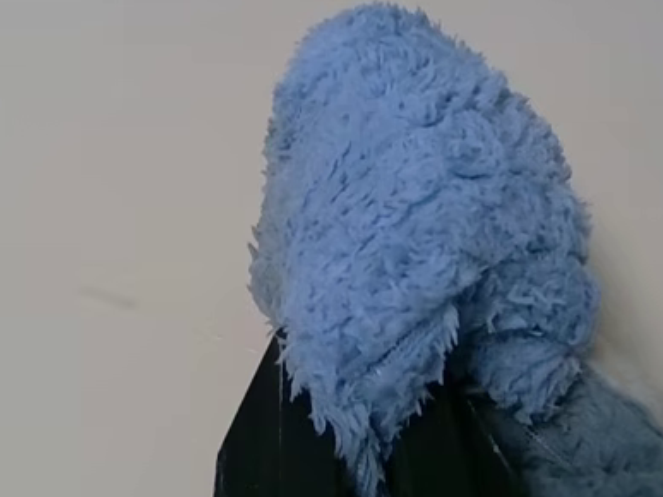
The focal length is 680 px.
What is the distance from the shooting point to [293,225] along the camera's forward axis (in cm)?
10.1

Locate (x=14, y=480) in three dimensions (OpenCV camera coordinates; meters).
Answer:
(-0.074, 0.054, 0.151)

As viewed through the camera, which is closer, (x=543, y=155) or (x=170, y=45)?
(x=543, y=155)

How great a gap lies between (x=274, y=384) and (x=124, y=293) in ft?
0.309

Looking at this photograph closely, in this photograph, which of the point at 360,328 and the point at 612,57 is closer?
the point at 360,328

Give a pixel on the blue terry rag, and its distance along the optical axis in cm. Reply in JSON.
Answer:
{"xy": [412, 204], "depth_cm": 9.0}

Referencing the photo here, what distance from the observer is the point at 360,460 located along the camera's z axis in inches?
3.27

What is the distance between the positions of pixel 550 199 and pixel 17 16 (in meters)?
0.231

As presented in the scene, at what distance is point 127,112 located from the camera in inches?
8.38

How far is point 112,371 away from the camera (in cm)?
16.3

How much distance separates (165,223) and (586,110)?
0.117 meters

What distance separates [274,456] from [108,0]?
0.215m

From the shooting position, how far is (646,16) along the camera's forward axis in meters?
0.197

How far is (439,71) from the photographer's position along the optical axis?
0.102 metres

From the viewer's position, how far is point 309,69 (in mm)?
109

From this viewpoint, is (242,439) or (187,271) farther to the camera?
(187,271)

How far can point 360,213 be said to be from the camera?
0.092 m

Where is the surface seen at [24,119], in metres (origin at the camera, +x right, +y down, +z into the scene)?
(-0.102, -0.043, 0.220)
